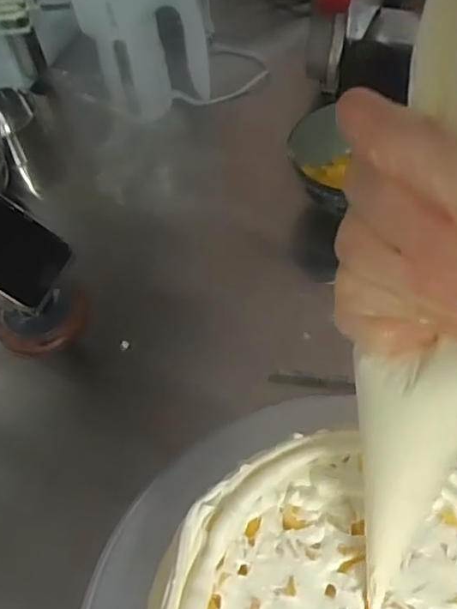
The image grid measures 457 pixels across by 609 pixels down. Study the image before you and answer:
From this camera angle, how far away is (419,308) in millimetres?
201

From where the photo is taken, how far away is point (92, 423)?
1022 millimetres

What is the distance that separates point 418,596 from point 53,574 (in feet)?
2.550

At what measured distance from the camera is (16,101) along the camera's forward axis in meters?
0.817

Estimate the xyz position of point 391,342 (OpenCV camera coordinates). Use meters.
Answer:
(0.058, 0.014, 0.216)

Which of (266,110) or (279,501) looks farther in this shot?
(266,110)

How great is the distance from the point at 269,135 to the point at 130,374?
0.462 meters

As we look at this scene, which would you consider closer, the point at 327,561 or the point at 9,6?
the point at 327,561

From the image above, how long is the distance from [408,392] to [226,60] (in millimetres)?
755

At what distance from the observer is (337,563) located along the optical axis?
266 mm

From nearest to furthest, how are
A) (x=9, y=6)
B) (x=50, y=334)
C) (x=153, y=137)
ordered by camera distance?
(x=50, y=334), (x=9, y=6), (x=153, y=137)

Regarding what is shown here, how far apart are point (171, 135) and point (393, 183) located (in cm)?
68.9

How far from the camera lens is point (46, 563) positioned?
2.959 ft

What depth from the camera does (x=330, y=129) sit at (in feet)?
2.161

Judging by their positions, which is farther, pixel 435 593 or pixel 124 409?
pixel 124 409

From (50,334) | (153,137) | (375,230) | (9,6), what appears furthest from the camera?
(153,137)

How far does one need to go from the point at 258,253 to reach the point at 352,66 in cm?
38.0

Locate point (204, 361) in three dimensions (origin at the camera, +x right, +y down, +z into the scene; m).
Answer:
(-0.043, 0.105, 1.122)

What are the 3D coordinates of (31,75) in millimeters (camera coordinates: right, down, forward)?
(-265, -307, 853)

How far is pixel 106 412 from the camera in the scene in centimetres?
103.9

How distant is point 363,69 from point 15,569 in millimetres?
825

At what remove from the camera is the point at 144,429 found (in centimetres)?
108.8

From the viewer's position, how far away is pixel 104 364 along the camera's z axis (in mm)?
1032
